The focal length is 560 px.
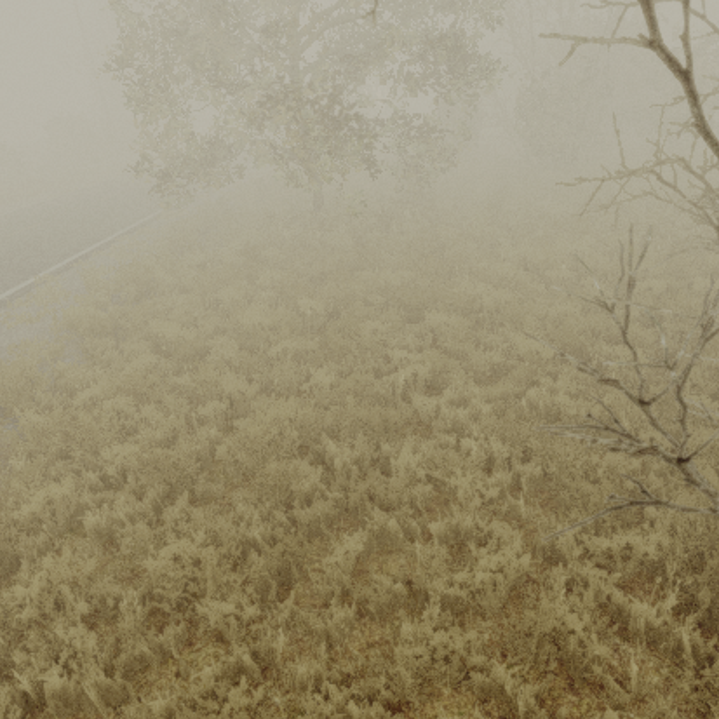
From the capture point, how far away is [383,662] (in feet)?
13.4

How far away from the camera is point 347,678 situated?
4.34 m

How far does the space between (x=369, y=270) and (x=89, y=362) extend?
5551 millimetres

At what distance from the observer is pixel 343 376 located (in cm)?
815

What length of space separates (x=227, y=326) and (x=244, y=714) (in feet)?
23.7

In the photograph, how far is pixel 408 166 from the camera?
645 inches

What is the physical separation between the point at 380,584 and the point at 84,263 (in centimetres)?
1294

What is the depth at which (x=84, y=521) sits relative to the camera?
565 cm

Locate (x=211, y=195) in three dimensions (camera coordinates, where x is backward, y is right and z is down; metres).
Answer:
(-23.29, -6.29, -7.02)

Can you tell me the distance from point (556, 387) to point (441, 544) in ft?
9.62

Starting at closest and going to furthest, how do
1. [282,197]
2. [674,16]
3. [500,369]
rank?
[500,369]
[282,197]
[674,16]

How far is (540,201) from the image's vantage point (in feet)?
57.0

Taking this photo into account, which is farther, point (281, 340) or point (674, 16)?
point (674, 16)

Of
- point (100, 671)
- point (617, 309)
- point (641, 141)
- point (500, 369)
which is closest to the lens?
point (100, 671)

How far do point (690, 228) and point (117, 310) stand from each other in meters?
13.3

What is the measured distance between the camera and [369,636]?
15.2 feet

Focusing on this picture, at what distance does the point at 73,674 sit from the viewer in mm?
4138

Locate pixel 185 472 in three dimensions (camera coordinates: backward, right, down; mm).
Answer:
(-6148, -1894, 1213)

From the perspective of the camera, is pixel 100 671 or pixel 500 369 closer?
pixel 100 671

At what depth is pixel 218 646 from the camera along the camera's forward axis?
466 cm

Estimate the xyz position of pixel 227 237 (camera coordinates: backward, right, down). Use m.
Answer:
(-15.45, -3.71, -3.46)
